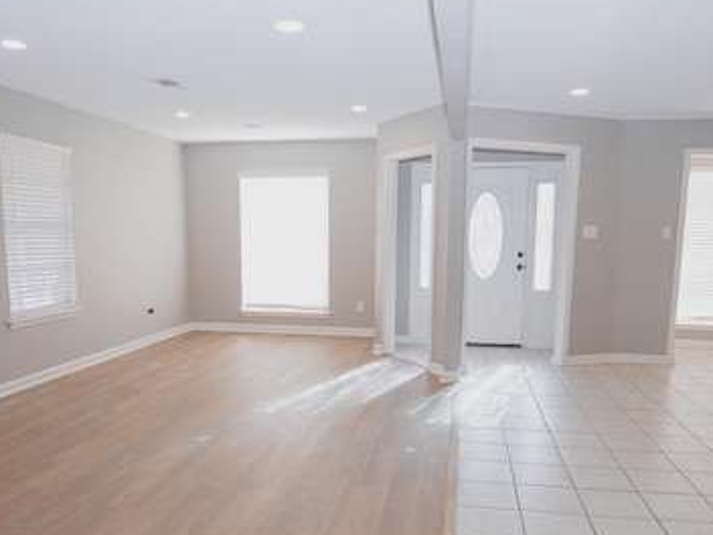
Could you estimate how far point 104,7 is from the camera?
294cm

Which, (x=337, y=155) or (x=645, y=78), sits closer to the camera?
(x=645, y=78)

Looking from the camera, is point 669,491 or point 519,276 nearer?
point 669,491

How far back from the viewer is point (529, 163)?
6.29 metres

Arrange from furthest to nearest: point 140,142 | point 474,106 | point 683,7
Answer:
point 140,142 → point 474,106 → point 683,7

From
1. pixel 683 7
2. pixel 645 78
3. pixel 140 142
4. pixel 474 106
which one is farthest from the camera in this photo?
pixel 140 142

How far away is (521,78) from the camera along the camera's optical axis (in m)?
4.20

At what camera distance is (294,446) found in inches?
137

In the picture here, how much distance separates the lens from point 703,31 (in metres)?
3.14

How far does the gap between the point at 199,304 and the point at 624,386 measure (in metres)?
5.25

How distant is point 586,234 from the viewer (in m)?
5.56

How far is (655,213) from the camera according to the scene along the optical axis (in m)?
5.60

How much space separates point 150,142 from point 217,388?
3278 mm

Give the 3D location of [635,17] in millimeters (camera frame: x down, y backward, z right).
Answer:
(-1276, -2971, 1439)

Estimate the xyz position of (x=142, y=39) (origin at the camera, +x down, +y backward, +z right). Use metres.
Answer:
(-1.31, -3.41, -1.24)

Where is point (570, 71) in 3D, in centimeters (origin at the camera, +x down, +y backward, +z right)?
(-135, -400, 150)

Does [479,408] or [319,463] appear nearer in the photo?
[319,463]

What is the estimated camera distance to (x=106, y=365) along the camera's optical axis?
219 inches

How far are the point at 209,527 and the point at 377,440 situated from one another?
53.4 inches

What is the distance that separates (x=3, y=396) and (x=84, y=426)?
114cm

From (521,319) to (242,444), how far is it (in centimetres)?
401

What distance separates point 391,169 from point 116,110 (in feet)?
8.82

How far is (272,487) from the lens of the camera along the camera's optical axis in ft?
9.63
